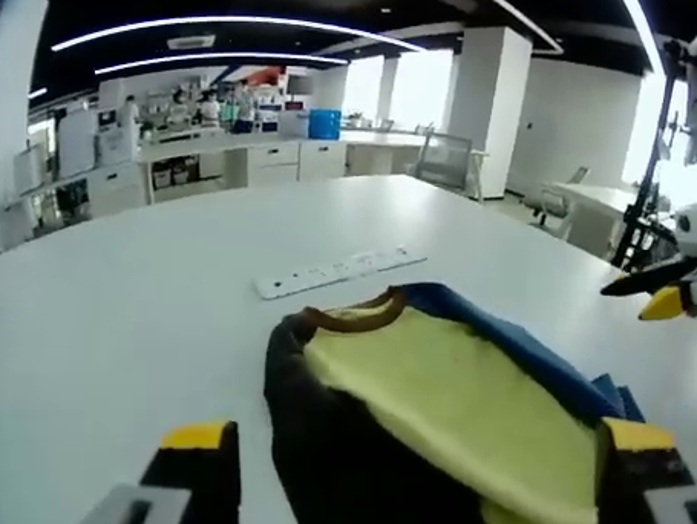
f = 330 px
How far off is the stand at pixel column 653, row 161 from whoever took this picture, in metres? 0.564
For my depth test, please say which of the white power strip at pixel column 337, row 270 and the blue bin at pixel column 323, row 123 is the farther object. blue bin
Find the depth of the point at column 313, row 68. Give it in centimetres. 638.4
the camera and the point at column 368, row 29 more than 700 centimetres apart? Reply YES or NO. NO.
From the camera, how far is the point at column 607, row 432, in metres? 0.065
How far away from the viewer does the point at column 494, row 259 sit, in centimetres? 56.4
